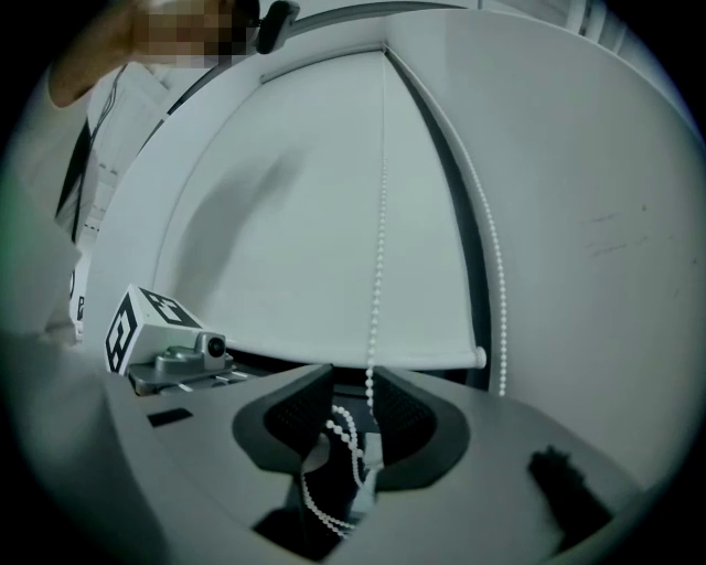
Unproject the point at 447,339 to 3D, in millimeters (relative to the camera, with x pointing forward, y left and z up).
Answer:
(202, -126, -76)

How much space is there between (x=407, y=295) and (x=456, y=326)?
0.104 metres

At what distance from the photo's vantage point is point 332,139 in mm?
253

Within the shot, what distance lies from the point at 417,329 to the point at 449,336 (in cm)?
8.3

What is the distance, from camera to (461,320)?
207mm

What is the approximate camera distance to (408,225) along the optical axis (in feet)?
0.599

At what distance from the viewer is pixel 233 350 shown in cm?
18.0

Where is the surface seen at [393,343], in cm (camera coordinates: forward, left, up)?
(15.9, -3.9, -6.1)

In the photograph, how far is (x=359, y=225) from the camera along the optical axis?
0.648ft

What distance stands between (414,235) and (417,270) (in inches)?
1.64

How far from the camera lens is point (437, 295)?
16.1 centimetres

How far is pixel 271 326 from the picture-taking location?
0.626 ft

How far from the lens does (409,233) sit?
180 mm

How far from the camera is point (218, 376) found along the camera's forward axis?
0.112 metres

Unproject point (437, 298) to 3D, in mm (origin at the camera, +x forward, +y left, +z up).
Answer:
(161, -86, -16)

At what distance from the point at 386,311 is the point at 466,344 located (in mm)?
137
